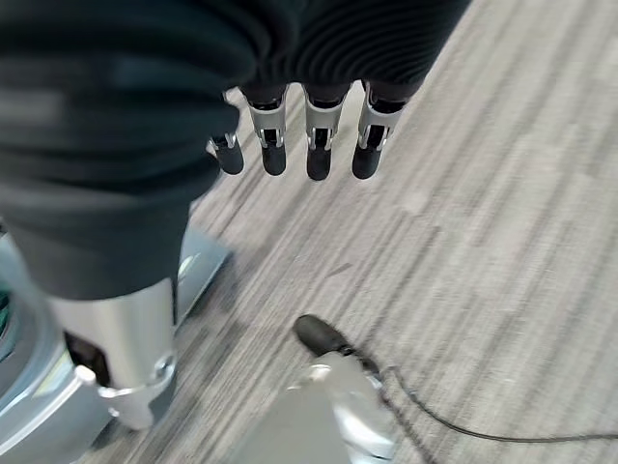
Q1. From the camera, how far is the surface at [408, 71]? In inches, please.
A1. Depth: 3.2 in.

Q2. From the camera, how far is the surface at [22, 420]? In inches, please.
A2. Depth: 15.4 in.

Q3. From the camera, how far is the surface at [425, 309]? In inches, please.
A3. Depth: 23.2 in.

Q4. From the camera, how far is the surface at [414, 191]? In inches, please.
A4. Depth: 25.3 in.

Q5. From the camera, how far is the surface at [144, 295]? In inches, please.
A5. Depth: 2.4 in.

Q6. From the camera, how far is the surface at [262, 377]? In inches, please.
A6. Depth: 23.4 in.

